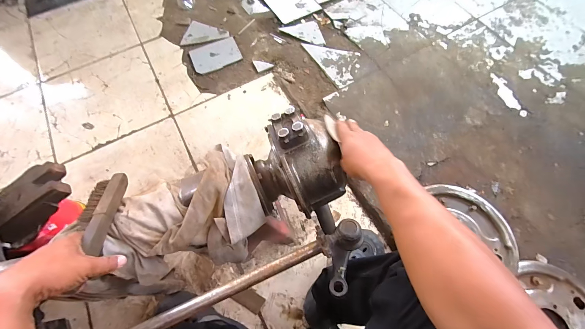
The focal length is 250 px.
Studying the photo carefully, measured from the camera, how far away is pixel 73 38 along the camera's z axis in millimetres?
996

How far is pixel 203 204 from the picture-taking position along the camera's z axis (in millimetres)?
412

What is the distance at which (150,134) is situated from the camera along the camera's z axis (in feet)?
2.83

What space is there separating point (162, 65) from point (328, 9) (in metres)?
0.69

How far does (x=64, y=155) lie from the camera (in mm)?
832

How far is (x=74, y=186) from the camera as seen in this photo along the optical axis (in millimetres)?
764

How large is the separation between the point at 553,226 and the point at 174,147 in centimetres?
115.6

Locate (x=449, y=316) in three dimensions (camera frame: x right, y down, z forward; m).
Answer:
(0.149, 0.145, 0.242)

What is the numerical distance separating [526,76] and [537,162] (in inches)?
12.94

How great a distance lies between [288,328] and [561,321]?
2.163ft

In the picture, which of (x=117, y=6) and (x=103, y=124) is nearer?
(x=103, y=124)

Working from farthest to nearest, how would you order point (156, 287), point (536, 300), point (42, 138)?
point (42, 138), point (536, 300), point (156, 287)

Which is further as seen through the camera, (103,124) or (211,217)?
(103,124)

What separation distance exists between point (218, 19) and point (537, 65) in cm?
120.3

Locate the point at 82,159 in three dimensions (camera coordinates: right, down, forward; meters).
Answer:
(-0.681, -0.017, 0.823)

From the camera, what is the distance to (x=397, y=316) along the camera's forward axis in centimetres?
31.7

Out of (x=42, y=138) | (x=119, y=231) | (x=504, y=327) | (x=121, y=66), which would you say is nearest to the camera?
(x=504, y=327)

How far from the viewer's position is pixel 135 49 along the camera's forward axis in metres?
0.99

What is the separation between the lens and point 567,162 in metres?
0.78

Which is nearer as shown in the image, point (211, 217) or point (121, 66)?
point (211, 217)

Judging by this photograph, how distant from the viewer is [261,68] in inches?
37.66

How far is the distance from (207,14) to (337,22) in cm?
53.2

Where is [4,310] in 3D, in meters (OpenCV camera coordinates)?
(-0.275, 0.139, 0.242)
